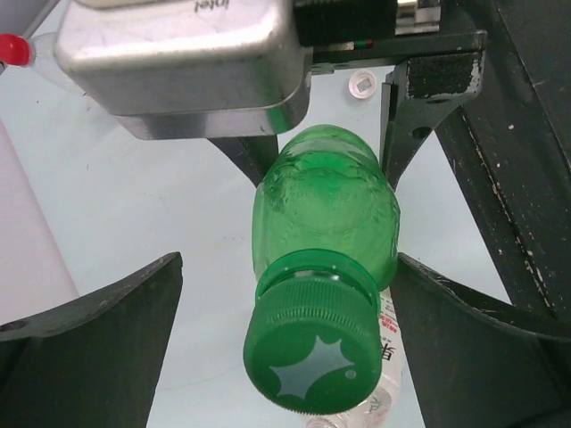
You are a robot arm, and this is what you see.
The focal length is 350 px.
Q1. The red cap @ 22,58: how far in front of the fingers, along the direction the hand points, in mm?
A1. Still 303 mm.

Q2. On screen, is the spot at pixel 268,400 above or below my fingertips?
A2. In the image, the spot at pixel 268,400 is below the fingertips.

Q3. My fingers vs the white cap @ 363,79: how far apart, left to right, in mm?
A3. It comes to 87 mm right.

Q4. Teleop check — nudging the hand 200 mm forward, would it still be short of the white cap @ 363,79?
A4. yes

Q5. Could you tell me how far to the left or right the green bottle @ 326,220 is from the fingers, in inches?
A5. For the green bottle @ 326,220: 0.5 in right.

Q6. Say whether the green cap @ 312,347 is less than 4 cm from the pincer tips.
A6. no

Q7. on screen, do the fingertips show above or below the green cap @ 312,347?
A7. In the photo, the fingertips are above the green cap @ 312,347.

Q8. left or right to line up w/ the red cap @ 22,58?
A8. Left, I think.

